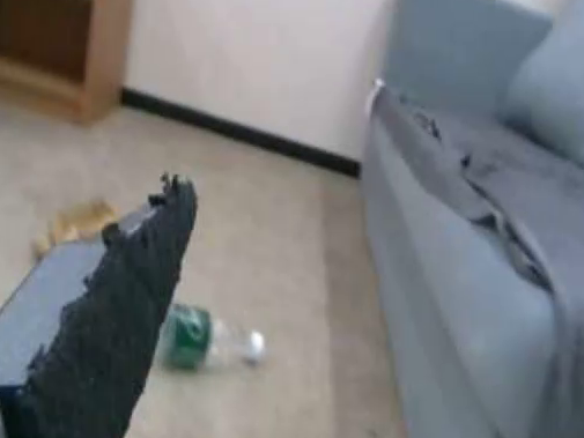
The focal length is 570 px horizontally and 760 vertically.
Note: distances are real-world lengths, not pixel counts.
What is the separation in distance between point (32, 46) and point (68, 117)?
0.370 metres

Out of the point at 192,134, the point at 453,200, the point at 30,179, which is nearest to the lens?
the point at 453,200

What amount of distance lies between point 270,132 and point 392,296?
104.2 cm

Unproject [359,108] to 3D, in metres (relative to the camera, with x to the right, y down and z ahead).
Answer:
(0.237, -0.289, 1.937)

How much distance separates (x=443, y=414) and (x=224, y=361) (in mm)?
365

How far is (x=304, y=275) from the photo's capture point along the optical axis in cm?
122.6

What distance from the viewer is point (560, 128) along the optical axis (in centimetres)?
128.8

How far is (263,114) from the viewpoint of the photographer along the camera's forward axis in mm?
1959

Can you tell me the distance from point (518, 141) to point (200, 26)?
3.714ft

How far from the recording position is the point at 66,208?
1.207 metres

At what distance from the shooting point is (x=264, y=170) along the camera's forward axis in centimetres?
176.3

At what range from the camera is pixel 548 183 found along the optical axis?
88.1 centimetres

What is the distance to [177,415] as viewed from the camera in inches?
30.35

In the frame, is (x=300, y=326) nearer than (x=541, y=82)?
Yes

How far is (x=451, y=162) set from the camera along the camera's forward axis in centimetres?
83.5

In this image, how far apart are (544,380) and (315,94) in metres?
1.542

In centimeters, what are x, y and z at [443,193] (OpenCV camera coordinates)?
(21.9, -2.7, 79.0)

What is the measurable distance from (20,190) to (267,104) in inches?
35.25

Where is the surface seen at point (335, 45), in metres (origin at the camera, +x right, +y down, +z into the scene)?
(0.153, -0.441, 1.899)

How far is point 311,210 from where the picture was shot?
1.575 metres

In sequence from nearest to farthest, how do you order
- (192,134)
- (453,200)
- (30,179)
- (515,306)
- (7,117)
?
(515,306)
(453,200)
(30,179)
(7,117)
(192,134)

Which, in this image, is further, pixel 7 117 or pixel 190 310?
pixel 7 117

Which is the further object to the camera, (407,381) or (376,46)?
(376,46)
